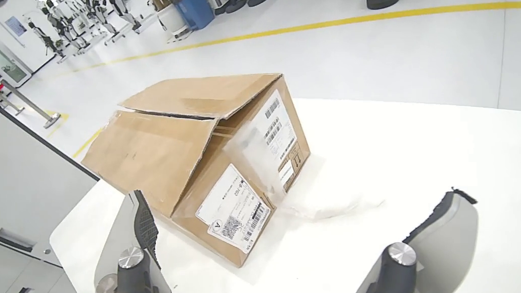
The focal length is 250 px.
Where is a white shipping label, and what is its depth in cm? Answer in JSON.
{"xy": [235, 214], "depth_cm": 33.4}
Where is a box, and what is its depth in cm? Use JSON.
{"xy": [213, 151], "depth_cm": 29.3}
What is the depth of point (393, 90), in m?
1.31
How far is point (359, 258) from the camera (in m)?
0.32
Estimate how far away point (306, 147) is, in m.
0.43
